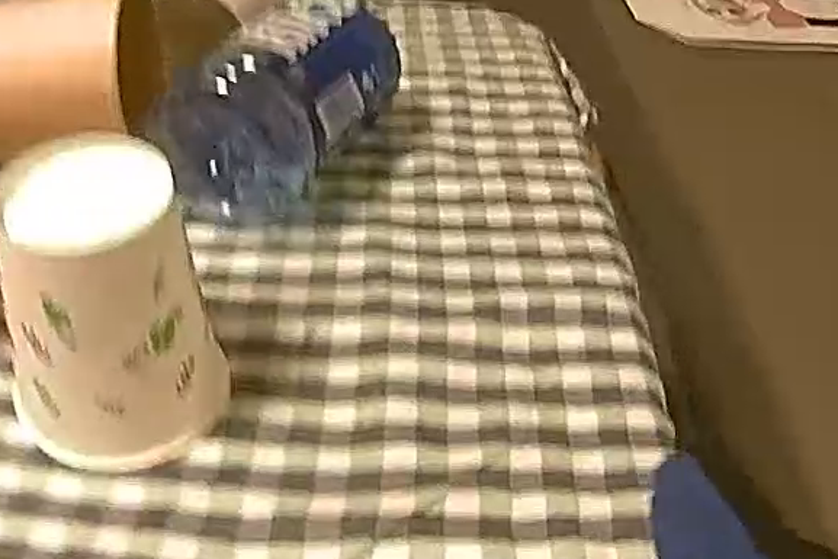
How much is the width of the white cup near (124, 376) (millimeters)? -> 56 millimeters
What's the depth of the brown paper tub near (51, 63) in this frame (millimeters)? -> 355 millimeters
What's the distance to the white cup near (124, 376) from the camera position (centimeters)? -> 24.8 centimeters
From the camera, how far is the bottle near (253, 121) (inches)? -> 13.5 inches
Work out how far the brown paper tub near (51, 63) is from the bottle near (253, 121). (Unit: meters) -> 0.088 meters
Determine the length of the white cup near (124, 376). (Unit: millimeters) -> 102 millimeters
